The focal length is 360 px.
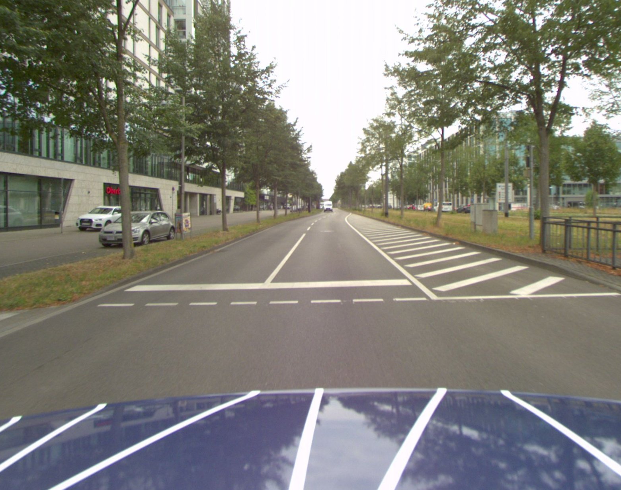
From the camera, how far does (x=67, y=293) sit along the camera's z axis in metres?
7.28

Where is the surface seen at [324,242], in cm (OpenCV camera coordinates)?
(62, -18, 1566)

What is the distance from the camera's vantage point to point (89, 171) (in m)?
28.6

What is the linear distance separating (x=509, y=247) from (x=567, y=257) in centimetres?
247

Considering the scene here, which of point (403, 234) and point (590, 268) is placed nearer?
point (590, 268)

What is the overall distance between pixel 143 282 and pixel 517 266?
885 cm

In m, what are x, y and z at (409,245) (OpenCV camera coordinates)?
(3.67, -0.02, 13.40)

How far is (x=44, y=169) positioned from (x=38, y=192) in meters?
1.62

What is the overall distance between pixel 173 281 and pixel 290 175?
1365 inches

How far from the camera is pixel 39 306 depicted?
6535 mm

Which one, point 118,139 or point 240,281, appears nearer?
point 240,281

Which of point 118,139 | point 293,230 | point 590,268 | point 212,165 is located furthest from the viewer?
point 293,230

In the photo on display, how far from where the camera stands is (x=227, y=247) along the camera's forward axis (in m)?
15.6

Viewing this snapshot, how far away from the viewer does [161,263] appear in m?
10.2

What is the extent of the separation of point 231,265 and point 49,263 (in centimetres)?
598

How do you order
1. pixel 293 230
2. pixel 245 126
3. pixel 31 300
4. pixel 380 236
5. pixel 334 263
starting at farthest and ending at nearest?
pixel 293 230 → pixel 245 126 → pixel 380 236 → pixel 334 263 → pixel 31 300

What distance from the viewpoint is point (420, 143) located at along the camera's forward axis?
30.0m

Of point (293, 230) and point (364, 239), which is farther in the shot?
point (293, 230)

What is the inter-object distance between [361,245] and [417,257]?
3.71 metres

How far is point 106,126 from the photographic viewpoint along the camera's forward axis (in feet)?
32.6

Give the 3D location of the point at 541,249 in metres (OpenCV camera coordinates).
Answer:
(6.45, 0.09, 9.99)

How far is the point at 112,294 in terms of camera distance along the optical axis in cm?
743

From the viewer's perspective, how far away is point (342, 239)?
1653 centimetres
